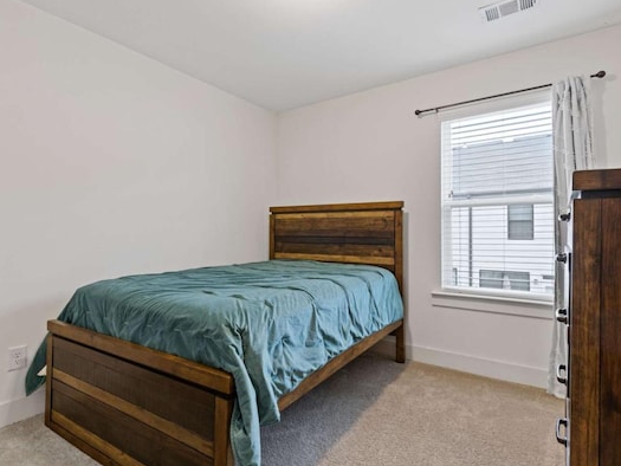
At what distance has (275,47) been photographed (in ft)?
8.21

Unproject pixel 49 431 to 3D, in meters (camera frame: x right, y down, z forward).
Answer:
(-1.37, 1.03, 1.84)

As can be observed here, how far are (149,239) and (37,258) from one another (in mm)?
711

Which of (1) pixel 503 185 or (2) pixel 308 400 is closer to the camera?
(2) pixel 308 400

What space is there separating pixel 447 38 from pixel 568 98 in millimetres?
847

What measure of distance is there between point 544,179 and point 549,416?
149 cm

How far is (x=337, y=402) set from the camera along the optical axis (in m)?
2.19

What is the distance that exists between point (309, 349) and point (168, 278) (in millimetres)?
1031

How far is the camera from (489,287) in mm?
2709

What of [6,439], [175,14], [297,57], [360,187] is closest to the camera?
[6,439]

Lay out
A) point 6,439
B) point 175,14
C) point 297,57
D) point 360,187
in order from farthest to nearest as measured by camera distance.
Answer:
point 360,187
point 297,57
point 175,14
point 6,439

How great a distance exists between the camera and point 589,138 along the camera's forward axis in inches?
87.6

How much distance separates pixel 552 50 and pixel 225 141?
2.59 meters

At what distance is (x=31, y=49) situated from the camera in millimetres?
1991

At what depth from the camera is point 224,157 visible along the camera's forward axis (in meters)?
3.25

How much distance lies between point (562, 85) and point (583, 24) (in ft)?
1.20

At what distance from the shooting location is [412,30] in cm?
229

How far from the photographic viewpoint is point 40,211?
2.04 m

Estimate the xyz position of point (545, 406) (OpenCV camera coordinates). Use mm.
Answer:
(1411, 1040, 2192)

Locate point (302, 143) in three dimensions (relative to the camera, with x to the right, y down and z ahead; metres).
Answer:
(-0.09, -0.92, 3.66)

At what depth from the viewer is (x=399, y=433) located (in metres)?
1.85

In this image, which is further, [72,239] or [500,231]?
[500,231]
